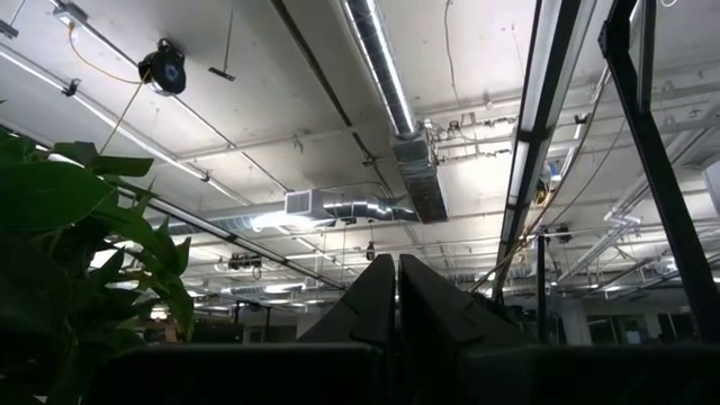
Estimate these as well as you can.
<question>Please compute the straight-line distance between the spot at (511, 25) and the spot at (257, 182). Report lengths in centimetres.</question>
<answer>277.2 cm</answer>
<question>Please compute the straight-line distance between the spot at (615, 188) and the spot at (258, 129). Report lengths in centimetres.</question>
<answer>352.6 cm</answer>
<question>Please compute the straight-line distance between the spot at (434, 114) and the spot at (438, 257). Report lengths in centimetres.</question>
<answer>285.1 cm</answer>
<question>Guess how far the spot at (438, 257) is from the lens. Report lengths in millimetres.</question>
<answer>5243 mm</answer>
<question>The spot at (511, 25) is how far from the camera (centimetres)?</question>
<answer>214.7 cm</answer>
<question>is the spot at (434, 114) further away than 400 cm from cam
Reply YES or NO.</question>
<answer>NO</answer>
